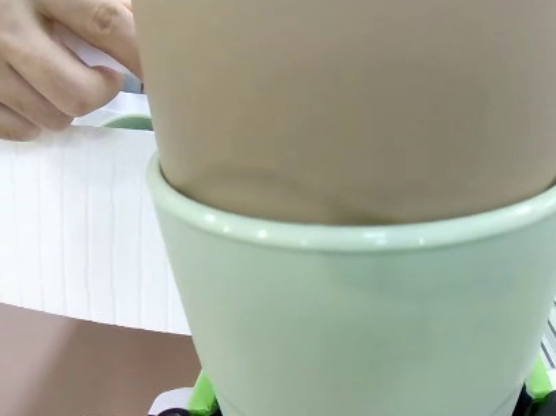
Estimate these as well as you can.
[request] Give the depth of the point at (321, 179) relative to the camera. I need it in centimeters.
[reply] That's 6.5 cm.
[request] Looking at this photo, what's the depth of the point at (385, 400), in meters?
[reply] Its depth is about 0.076 m.
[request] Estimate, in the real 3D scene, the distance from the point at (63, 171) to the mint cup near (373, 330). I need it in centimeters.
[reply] Just about 16.4 cm.
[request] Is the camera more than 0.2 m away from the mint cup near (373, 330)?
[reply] No.
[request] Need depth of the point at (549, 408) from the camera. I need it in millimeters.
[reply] Around 88 mm.
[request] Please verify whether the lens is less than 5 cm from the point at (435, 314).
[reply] No.
